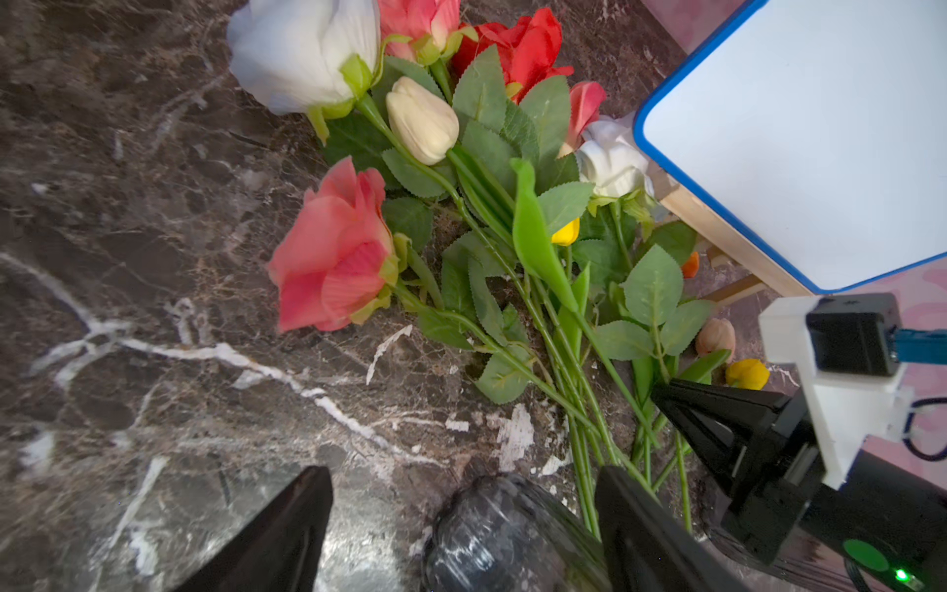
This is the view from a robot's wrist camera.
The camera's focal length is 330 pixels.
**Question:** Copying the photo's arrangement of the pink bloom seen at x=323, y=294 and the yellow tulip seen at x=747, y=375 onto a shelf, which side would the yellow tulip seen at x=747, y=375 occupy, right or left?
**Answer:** right

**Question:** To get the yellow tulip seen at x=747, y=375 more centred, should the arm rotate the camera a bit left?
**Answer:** no

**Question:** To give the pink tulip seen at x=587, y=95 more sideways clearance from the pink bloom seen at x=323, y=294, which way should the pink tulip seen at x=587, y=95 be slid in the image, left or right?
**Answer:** right

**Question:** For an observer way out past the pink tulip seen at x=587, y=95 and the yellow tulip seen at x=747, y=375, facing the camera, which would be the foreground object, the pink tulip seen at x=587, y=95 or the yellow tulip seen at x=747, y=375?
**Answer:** the yellow tulip

